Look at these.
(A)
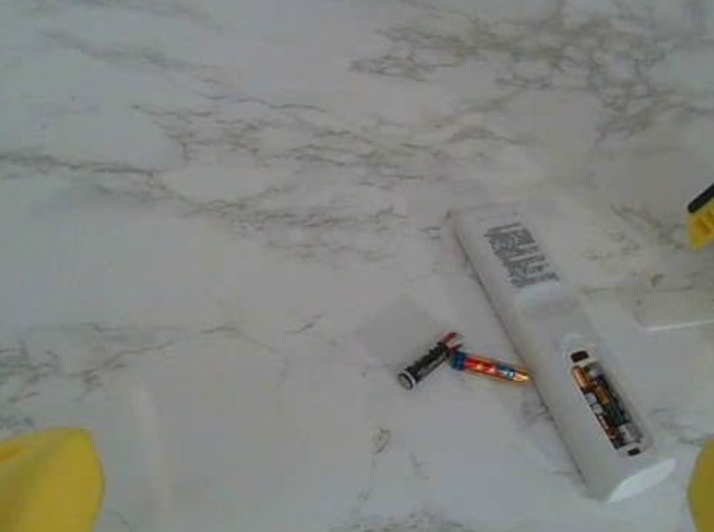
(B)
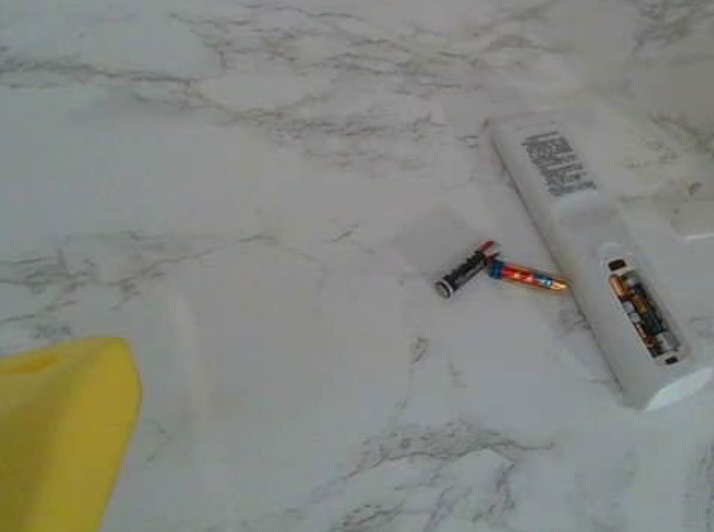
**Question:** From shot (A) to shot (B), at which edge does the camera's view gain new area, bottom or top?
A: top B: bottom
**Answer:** B

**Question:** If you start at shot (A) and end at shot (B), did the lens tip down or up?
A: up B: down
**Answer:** B

